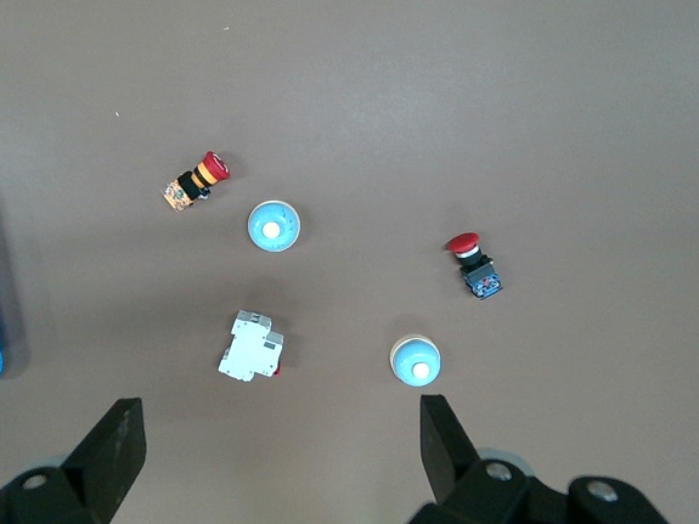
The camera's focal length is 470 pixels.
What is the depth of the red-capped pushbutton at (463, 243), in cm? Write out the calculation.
True size ≈ 3.7 cm
Opposite edges: (448, 247), (478, 240)
Apparent size = √((478 − 448)² + (247 − 240)²) = 31 px
Distance = focal length × true size ÷ apparent size = 470 × 3.7 ÷ 31 = 56.1 cm
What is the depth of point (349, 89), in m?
0.561
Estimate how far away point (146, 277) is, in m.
0.600
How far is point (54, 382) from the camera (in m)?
0.622
